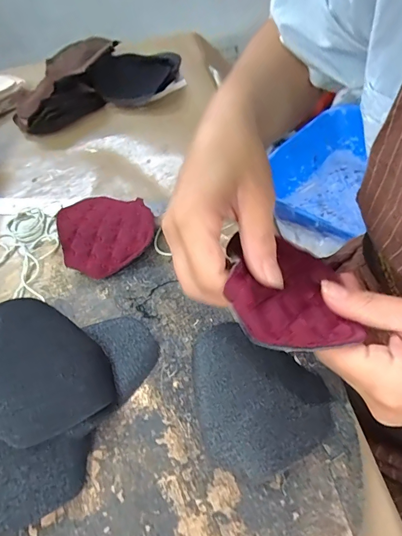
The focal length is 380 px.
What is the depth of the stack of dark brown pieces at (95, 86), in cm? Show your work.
Edges: (15, 110), (181, 59)
True size: about 25.8 cm
Size in pixels = sqrt((181 - 15)^2 + (110 - 59)^2) = 174 px
Depth = focal length * true size / size in pixels = 380 * 25.8 / 174 = 56.3 cm
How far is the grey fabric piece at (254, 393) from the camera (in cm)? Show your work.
Edges: (237, 324), (237, 474)
True size: about 10.4 cm
Size in pixels = 474 - 324 = 150 px
Depth = focal length * true size / size in pixels = 380 * 10.4 / 150 = 26.3 cm
